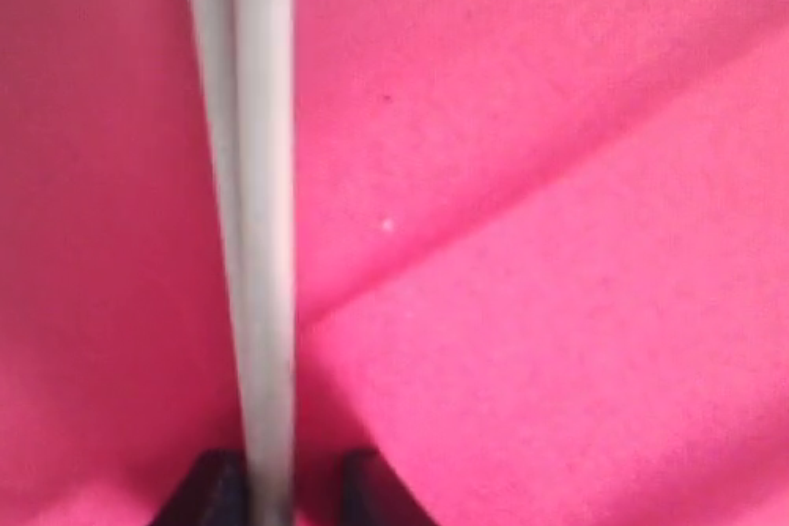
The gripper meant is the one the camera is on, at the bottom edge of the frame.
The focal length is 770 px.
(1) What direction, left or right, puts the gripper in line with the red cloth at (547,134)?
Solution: Right
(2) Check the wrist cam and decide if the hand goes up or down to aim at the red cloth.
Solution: Up
